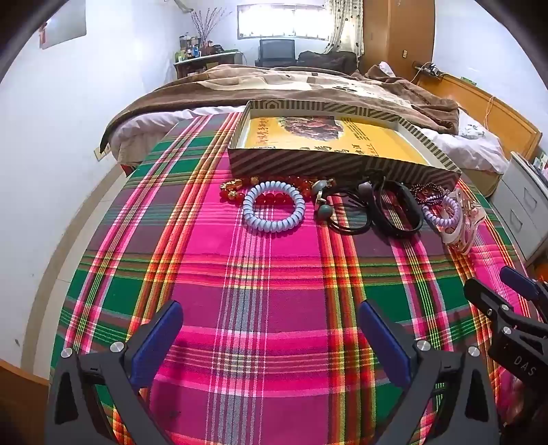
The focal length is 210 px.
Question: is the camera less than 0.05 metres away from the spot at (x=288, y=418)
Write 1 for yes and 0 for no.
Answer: 0

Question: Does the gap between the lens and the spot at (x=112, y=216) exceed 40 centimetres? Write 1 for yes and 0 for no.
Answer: 0

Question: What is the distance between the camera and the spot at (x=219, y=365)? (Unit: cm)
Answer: 11.0 centimetres

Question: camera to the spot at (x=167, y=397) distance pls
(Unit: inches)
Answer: 3.6 inches

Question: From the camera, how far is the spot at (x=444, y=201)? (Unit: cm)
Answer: 18.3 centimetres

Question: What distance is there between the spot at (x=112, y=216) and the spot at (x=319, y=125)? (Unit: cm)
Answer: 35.0 centimetres

